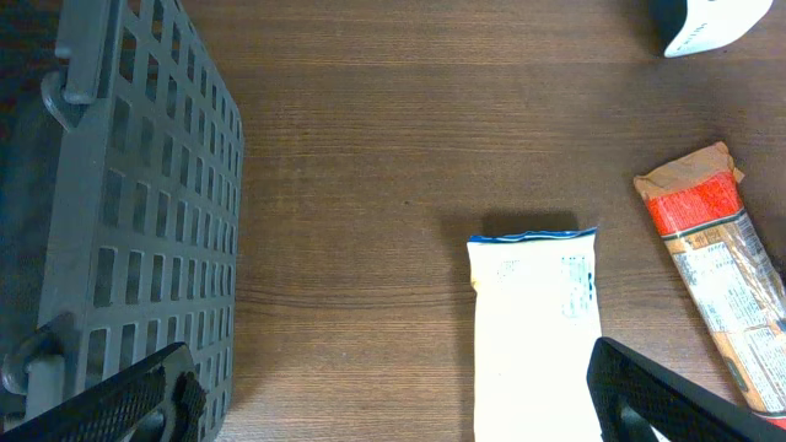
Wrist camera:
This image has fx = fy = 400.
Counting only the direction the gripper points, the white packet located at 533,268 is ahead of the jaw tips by 25.4 cm.
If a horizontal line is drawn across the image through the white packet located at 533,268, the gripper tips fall below it.
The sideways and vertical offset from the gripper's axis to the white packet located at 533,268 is 13.2 cm to the right and 13.6 cm down.
